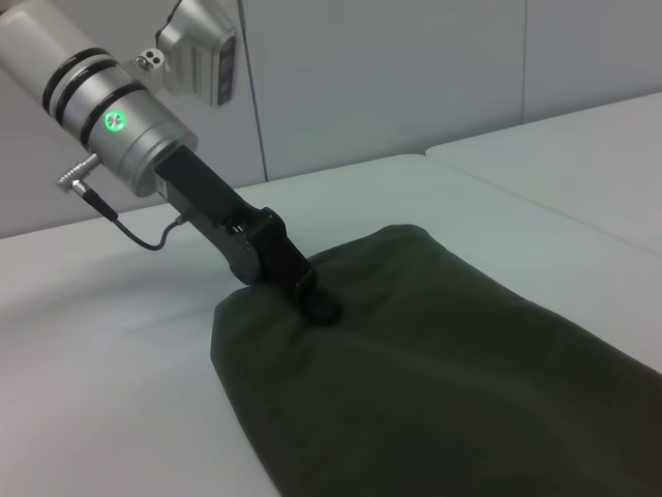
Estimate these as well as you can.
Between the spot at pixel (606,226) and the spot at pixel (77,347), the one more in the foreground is the spot at pixel (77,347).
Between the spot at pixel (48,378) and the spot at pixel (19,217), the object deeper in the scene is the spot at pixel (19,217).
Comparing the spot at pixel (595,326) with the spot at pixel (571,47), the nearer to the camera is the spot at pixel (595,326).
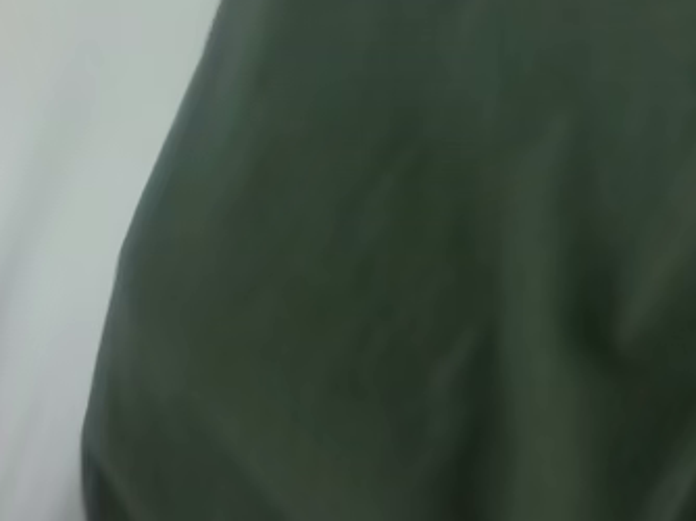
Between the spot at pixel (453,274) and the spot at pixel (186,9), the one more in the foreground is the spot at pixel (453,274).
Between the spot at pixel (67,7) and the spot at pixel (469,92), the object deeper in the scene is the spot at pixel (67,7).
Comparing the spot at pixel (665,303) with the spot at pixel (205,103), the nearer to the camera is the spot at pixel (665,303).
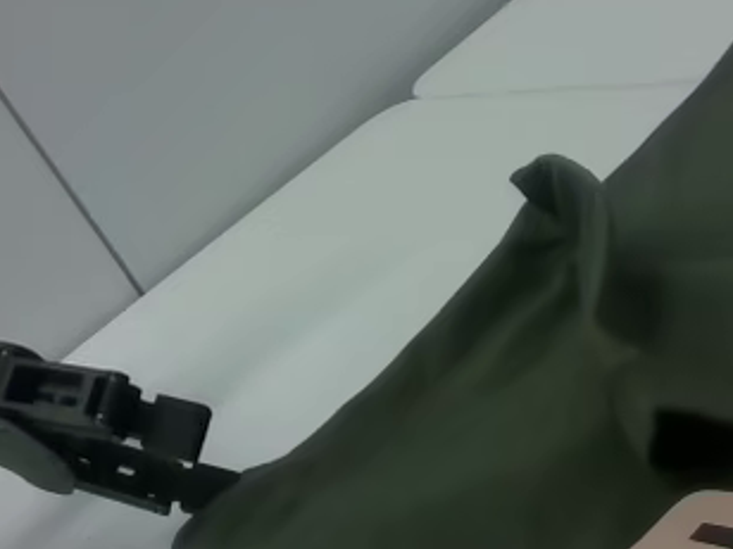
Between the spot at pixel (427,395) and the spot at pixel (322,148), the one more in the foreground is the spot at pixel (427,395).
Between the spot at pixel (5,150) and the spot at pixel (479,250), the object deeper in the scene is the spot at pixel (5,150).
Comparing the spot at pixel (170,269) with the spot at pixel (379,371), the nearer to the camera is the spot at pixel (379,371).
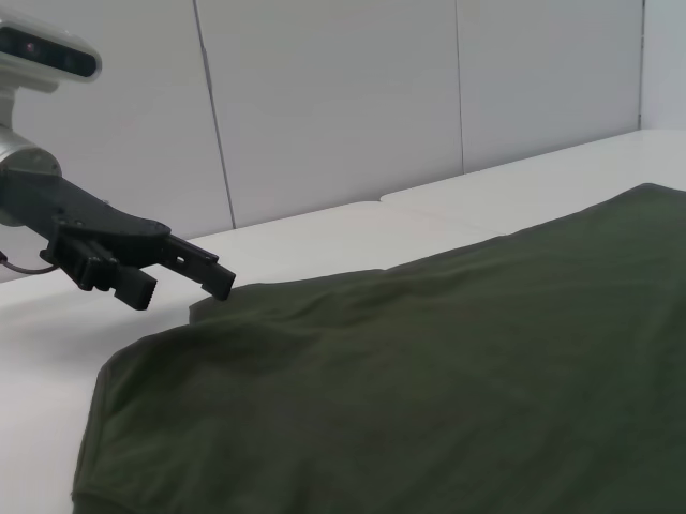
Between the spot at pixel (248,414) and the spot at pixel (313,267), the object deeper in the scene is the spot at pixel (313,267).
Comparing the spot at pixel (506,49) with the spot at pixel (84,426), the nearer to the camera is the spot at pixel (84,426).
